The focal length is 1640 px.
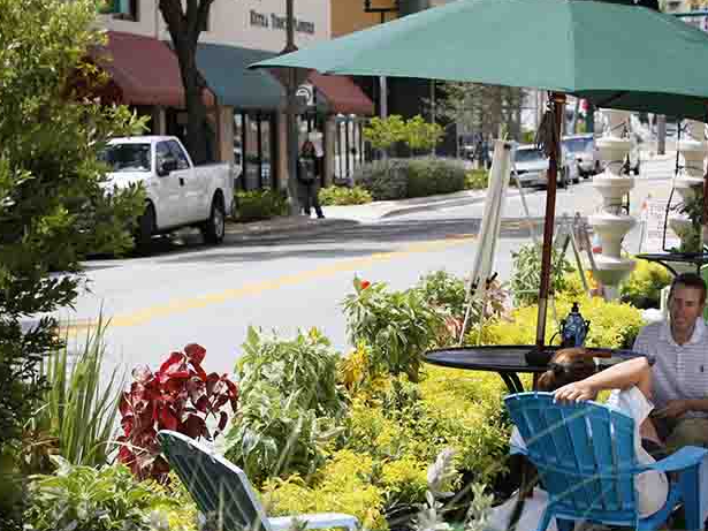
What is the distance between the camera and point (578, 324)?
848 centimetres

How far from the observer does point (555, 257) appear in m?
14.0

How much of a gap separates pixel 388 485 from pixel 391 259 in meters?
17.3

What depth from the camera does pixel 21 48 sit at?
3980mm

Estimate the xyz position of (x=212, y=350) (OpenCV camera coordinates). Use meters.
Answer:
(-1.24, 0.75, 14.39)

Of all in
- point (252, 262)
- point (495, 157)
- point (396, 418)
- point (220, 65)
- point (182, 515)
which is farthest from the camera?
point (220, 65)

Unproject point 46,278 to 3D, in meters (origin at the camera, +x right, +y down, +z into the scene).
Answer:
(-0.77, 0.03, 4.09)

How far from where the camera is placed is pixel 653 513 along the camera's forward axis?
6711 mm

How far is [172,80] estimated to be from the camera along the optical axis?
39.4m

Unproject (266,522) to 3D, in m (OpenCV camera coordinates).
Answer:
(-0.24, 0.72, 4.58)

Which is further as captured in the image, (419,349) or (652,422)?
(419,349)

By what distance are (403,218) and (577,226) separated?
77.0 feet

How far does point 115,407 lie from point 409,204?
3654cm

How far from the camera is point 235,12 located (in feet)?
152

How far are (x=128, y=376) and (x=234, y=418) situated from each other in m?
5.23

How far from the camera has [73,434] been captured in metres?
6.79

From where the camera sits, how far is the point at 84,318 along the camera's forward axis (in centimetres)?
1635

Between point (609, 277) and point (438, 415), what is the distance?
8.07 meters

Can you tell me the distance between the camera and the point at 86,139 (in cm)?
407

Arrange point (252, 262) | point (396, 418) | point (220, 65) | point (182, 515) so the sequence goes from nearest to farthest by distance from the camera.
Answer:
1. point (182, 515)
2. point (396, 418)
3. point (252, 262)
4. point (220, 65)

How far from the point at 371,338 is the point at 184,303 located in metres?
9.22

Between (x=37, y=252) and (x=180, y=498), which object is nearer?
(x=37, y=252)

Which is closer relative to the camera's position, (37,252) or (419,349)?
(37,252)
